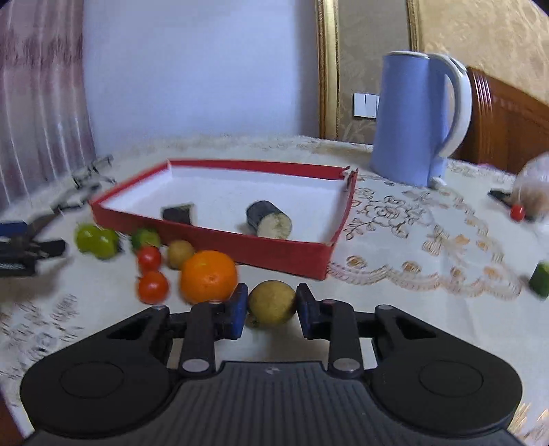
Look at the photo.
From where the picture was taken, pixel <371, 93> is about 0.80 metres away.
Between pixel <416, 207> and pixel <147, 155>, the object deeper in the scene is pixel <147, 155>.
Judging by eye, pixel <135, 121> is 1.06 metres from the camera.
